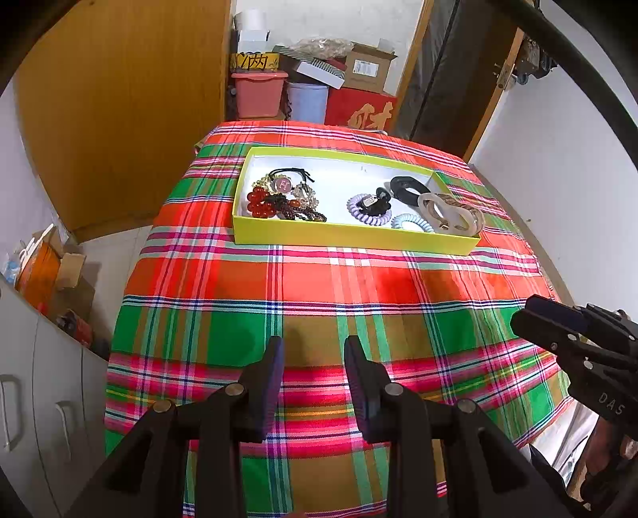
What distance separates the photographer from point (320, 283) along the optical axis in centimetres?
21.5

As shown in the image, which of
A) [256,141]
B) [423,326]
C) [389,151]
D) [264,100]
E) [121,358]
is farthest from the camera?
[264,100]

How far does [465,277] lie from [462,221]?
0.216 ft

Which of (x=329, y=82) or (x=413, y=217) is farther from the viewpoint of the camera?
(x=329, y=82)

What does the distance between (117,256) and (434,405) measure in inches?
42.25

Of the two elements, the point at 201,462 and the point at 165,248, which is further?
the point at 165,248

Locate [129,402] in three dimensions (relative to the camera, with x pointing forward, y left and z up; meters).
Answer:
(0.125, 0.139, -0.092)

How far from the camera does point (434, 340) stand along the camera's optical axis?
7.76 inches

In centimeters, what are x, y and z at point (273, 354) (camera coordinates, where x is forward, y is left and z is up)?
(10.6, 1.9, -3.5)

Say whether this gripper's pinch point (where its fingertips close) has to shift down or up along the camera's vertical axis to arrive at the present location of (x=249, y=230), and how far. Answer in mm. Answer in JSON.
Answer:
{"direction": "up", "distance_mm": 78}

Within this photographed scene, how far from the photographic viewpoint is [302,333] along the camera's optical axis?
0.610 ft

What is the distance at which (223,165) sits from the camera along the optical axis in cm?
30.5

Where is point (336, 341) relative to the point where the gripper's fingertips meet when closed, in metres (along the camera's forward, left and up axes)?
(0.056, -0.016, -0.014)

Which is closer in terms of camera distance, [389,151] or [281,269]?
[281,269]

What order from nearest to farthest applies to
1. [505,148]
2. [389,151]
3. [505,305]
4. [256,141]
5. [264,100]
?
[505,305]
[256,141]
[389,151]
[264,100]
[505,148]

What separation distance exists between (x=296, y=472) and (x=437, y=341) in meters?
0.159

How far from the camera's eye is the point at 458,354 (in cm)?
19.1

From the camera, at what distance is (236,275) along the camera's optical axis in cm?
20.6

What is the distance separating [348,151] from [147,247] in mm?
342

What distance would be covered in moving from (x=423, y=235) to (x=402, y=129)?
6.159 feet

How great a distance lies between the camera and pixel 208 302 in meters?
0.187

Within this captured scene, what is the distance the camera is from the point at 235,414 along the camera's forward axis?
0.229 feet

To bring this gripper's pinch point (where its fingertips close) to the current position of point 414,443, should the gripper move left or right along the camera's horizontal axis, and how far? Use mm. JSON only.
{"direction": "right", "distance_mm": 27}

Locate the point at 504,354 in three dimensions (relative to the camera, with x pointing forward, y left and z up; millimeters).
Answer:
(197, -202, -82)

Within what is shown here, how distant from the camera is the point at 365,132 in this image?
0.450 m

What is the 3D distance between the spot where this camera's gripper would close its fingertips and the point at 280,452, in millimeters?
84
